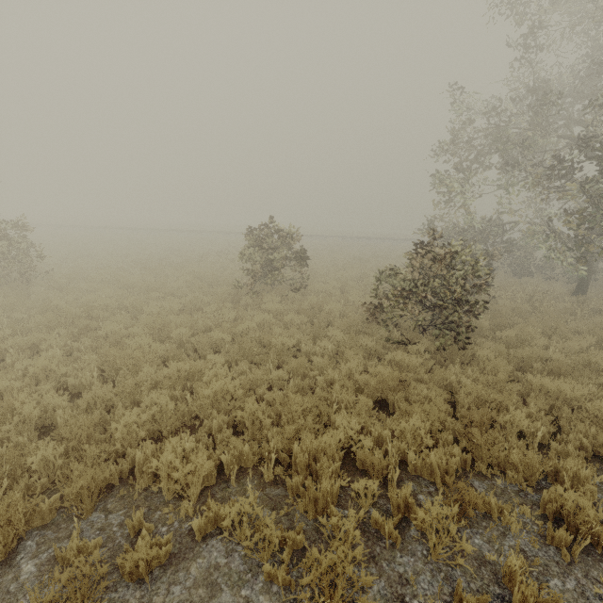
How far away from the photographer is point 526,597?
2771 millimetres

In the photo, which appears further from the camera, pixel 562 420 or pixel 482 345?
pixel 482 345

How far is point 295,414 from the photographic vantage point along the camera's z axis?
5.14 m

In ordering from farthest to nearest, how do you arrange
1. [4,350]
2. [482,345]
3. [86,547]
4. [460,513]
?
[482,345]
[4,350]
[460,513]
[86,547]

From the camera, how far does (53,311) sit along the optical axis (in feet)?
31.1

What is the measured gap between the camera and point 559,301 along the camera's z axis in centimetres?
1355

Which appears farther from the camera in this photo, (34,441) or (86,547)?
(34,441)

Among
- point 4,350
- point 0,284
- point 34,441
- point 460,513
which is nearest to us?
point 460,513

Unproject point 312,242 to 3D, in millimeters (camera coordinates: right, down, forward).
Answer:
(1198, -6512, 33344)

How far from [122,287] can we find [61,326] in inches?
176

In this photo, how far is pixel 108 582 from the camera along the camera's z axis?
2785mm

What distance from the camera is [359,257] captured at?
22.7 metres

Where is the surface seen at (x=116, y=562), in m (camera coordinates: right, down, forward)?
(-1.92, 2.71, 3.13)

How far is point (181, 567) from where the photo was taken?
10.2 feet

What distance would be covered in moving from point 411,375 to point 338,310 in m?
4.26

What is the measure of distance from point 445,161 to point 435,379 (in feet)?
42.1

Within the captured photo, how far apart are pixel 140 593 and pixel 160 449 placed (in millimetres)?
1738

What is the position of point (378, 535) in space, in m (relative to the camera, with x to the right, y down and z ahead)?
(0.89, 2.72, 3.50)

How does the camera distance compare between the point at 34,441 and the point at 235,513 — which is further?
the point at 34,441

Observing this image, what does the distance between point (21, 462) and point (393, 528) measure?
4872 mm

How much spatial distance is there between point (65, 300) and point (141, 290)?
260 cm

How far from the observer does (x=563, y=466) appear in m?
4.25
